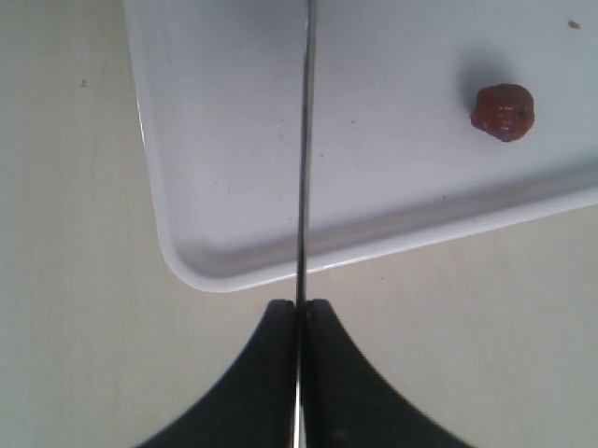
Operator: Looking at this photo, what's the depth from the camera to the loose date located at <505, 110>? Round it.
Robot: 19 cm
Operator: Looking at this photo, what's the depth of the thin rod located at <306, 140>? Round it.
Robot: 23 cm
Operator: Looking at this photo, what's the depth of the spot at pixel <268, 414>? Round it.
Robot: 7 cm
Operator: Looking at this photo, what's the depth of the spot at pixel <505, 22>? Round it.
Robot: 22 cm
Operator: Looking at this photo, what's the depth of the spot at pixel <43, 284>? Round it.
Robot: 24 cm
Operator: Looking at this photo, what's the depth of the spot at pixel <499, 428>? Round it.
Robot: 19 cm
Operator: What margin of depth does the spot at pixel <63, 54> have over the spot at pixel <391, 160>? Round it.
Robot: 5 cm
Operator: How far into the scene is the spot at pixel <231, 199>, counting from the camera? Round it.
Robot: 23 cm
